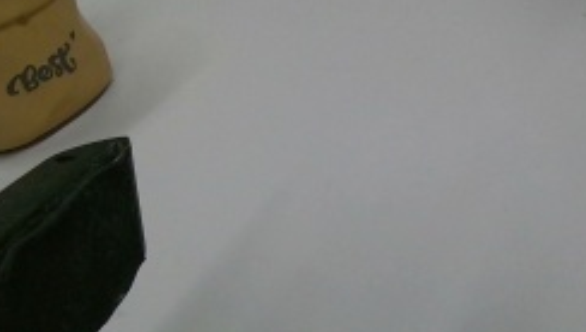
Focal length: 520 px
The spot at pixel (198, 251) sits 8.2 in from the camera.
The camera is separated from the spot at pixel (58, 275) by 2.9 in.
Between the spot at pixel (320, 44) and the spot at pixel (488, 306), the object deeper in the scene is the spot at pixel (320, 44).
